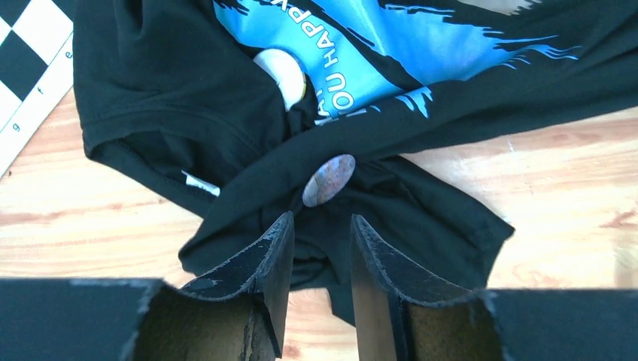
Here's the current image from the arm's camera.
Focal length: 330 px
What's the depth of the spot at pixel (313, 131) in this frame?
7.7 inches.
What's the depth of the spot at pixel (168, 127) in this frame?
8.4 inches.
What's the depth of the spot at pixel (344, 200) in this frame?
8.9 inches.
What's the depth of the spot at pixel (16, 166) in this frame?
10.1 inches.
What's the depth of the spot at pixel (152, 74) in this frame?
8.1 inches.
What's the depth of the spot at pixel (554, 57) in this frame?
6.8 inches.
